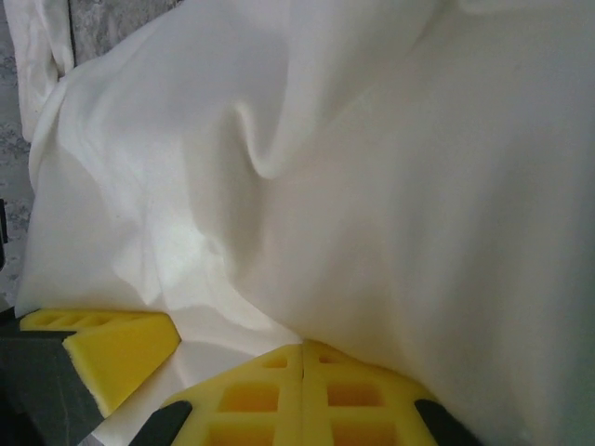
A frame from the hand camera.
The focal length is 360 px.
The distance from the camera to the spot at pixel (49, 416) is 14 cm.
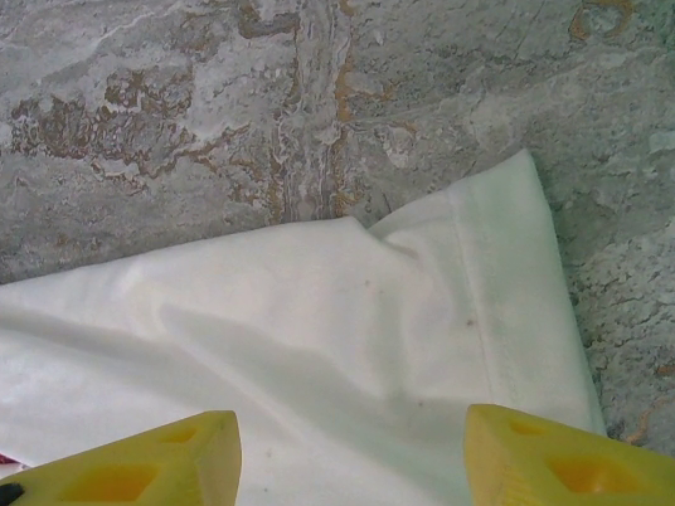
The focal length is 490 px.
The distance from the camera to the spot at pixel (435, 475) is 14 cm.
